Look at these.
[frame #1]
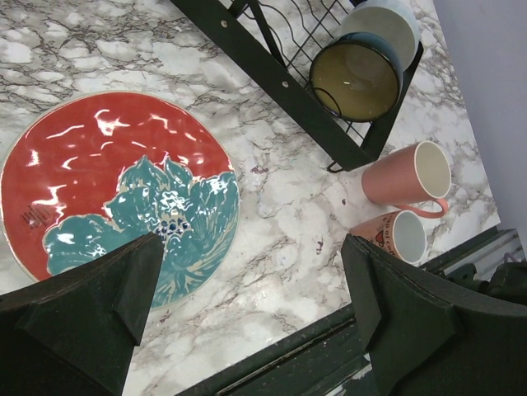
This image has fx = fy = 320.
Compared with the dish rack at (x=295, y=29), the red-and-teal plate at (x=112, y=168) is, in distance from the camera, closer.
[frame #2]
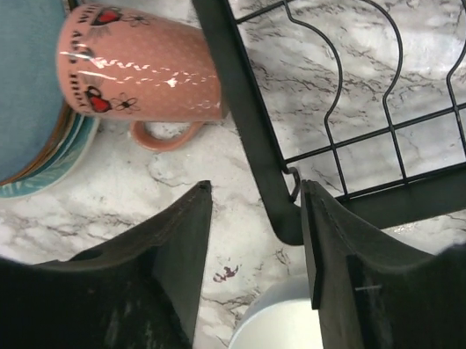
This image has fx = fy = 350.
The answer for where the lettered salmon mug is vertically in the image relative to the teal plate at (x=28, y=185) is up.
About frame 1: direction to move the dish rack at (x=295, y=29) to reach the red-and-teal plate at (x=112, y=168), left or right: left
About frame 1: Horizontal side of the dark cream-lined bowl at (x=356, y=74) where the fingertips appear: left
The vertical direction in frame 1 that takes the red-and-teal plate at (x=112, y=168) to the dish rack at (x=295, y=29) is up.
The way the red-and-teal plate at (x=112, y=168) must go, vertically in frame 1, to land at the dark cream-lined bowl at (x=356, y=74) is up.
